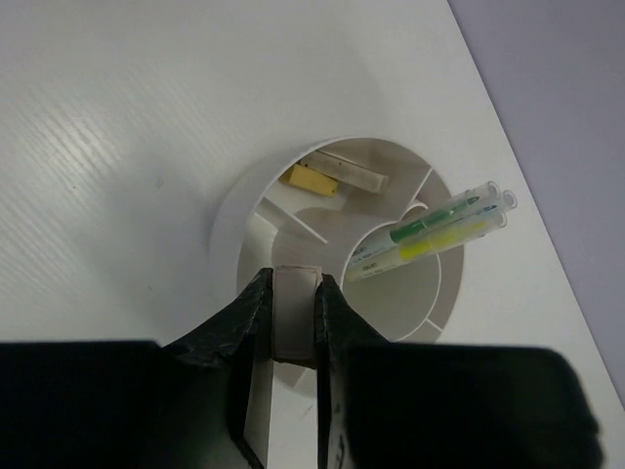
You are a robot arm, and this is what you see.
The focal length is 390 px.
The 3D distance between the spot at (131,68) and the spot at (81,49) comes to three centimetres.
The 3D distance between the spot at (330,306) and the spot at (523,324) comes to forty-one centimetres.
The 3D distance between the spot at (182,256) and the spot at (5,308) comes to ten centimetres.
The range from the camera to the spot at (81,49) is twenty-two centimetres.
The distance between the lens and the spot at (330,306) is ten centimetres.
